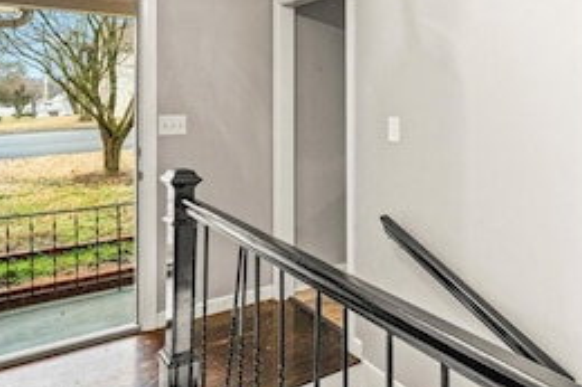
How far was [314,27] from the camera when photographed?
12.2 feet

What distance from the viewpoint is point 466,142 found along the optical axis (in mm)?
2217

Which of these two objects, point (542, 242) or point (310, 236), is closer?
point (542, 242)

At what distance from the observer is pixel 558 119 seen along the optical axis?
1832mm

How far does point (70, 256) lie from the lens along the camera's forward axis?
16.7ft

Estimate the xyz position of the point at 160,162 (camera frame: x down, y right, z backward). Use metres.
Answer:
(-0.21, -0.75, -3.23)

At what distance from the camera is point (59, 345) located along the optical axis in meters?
3.23

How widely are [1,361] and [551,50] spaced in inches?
119

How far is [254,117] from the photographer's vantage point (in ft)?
11.6

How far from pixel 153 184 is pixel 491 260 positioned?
6.35ft

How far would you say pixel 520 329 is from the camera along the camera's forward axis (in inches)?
82.7

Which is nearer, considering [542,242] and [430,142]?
[542,242]

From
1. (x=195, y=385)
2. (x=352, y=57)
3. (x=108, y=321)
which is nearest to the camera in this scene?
(x=195, y=385)

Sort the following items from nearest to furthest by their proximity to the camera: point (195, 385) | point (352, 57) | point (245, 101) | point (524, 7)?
point (524, 7), point (195, 385), point (352, 57), point (245, 101)

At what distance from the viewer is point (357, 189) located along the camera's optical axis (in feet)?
9.55

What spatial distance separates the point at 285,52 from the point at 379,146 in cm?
115

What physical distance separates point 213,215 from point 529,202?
114cm

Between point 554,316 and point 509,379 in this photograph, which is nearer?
point 509,379

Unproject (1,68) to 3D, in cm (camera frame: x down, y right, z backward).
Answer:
(-110, -244, -464)

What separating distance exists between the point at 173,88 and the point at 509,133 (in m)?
1.99

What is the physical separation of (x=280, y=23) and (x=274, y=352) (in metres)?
1.98

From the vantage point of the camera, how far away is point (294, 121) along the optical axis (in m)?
3.62

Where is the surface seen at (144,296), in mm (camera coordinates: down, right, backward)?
(558, -838, -3355)
